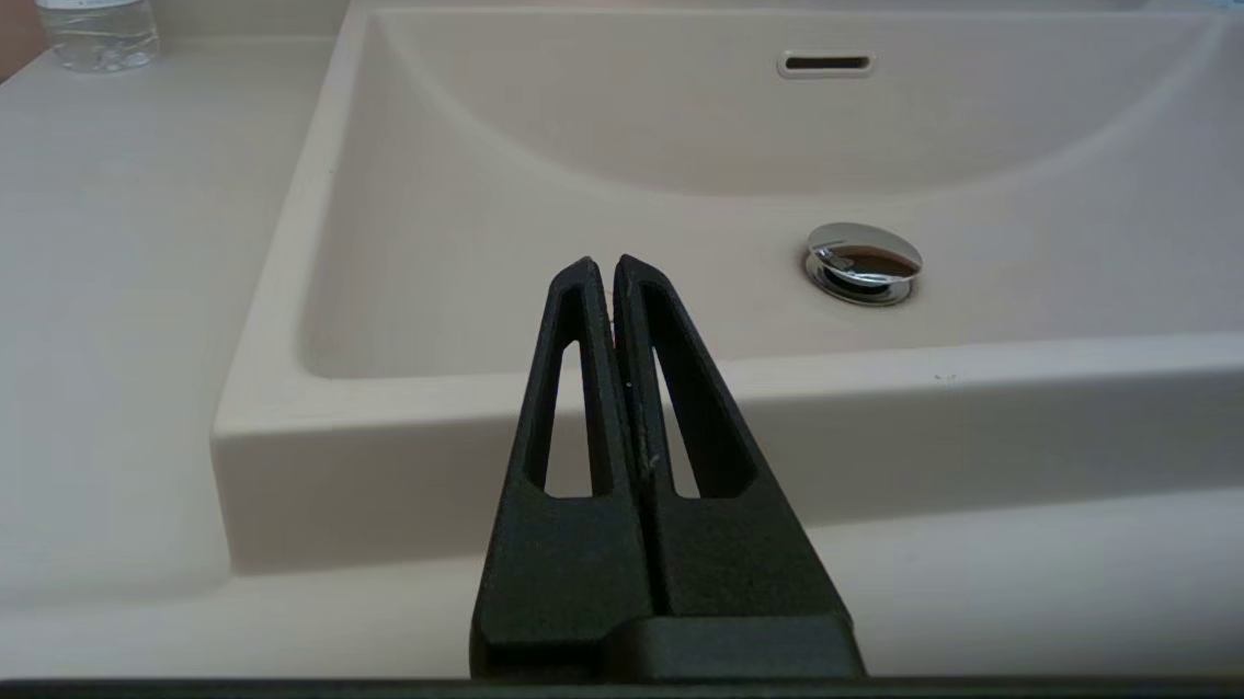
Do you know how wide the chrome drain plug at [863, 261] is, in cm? 6.2 centimetres
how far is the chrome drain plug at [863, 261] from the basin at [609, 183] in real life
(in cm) They're about 16.3 centimetres apart.
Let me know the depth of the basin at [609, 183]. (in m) About 0.469 metres from the camera.
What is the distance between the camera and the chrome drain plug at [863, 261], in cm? About 41.6 centimetres.
